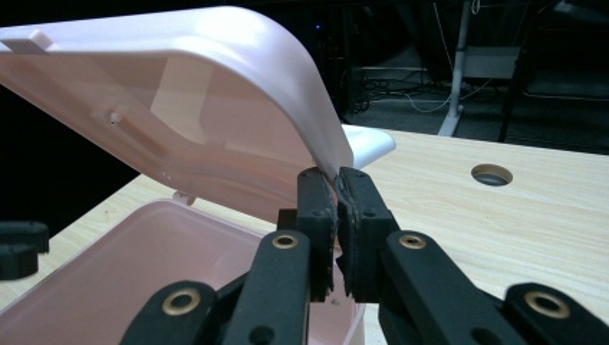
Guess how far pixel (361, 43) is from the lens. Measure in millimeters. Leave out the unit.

2174

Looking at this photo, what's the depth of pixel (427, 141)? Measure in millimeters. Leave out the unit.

508

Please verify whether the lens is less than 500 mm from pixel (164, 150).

yep

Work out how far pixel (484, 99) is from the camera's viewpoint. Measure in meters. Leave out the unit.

1.802

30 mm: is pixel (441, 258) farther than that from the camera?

yep

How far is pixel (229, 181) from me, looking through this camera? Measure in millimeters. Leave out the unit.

225

